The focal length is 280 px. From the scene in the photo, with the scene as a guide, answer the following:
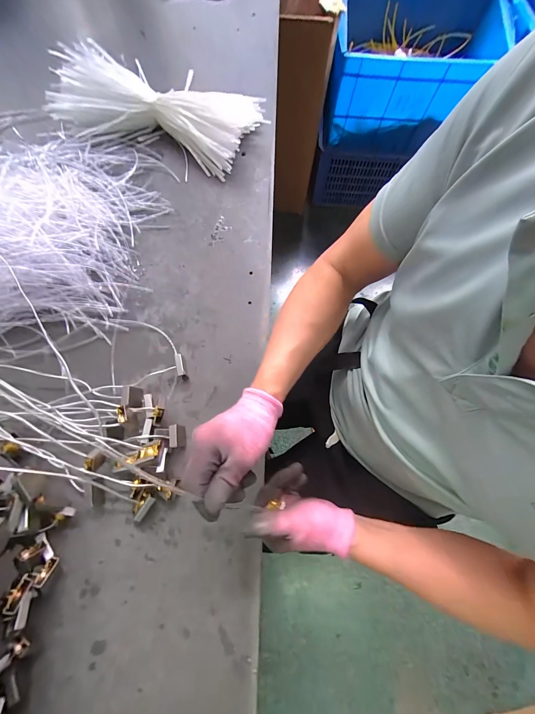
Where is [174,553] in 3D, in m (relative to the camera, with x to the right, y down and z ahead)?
(-0.136, 0.285, 0.412)

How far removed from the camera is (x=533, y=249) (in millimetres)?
143

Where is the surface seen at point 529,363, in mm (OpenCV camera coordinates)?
(169, 4, 183)

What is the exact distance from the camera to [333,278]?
0.341 m

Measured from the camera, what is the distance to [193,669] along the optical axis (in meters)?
0.371

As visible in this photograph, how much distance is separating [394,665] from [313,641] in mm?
283

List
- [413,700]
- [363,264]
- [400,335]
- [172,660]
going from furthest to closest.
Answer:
1. [413,700]
2. [172,660]
3. [363,264]
4. [400,335]

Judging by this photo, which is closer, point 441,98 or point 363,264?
point 363,264

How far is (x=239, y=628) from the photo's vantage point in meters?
0.386

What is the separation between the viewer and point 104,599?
1.308ft

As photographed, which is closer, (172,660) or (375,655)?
(172,660)

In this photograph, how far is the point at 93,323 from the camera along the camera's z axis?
48.9 centimetres

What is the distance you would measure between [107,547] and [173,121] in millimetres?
770

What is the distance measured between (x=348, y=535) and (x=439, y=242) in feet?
0.998

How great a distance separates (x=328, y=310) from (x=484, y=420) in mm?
195

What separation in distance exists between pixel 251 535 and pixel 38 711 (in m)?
0.380

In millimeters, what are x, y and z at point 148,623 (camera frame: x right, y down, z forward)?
(-162, 364, 387)

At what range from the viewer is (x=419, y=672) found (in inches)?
37.96

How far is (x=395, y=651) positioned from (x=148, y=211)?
1.534m

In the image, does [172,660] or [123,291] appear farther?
[123,291]

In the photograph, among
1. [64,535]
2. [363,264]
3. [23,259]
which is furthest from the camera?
[23,259]

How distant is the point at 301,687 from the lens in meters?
0.947

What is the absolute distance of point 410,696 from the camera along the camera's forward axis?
93.9cm
